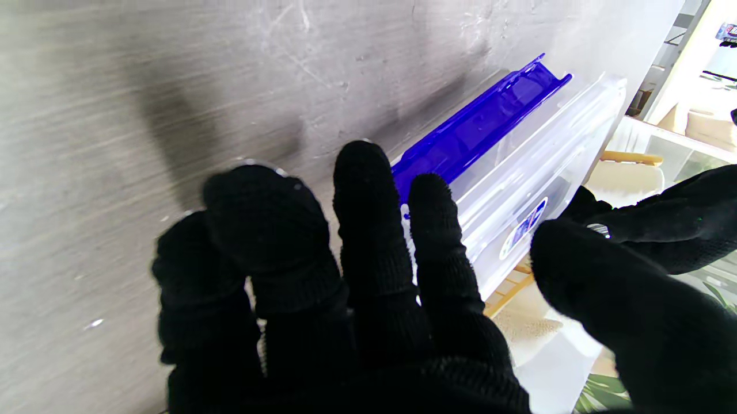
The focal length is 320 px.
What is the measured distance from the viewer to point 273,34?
0.370 feet

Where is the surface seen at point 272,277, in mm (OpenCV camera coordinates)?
(-21, 15, 65)

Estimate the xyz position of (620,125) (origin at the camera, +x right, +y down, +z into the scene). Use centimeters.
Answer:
(68.0, -22.0, 86.8)

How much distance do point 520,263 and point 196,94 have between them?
26.74 inches

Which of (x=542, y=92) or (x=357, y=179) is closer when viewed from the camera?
(x=357, y=179)

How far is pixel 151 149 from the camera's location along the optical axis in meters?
0.105

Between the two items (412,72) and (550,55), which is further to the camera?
(550,55)

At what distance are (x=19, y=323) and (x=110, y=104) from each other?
0.083 meters

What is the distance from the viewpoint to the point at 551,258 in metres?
0.074

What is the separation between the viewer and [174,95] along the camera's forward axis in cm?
10.2

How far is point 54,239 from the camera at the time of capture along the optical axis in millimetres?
99

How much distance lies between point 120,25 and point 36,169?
0.156 feet

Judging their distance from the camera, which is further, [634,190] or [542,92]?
[634,190]

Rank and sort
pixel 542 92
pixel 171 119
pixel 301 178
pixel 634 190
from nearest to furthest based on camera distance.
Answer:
pixel 171 119 → pixel 301 178 → pixel 542 92 → pixel 634 190

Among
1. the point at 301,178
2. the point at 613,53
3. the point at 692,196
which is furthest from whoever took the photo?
the point at 613,53

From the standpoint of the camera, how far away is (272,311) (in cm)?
6.9

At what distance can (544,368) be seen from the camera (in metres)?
0.475

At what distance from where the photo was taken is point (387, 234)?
0.281ft

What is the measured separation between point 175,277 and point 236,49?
0.261 ft

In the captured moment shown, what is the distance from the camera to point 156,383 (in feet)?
0.534

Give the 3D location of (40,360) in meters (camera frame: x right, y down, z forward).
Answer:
(-0.126, 0.059, 0.116)

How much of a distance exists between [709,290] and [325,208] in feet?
2.600

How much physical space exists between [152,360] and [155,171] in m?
0.103
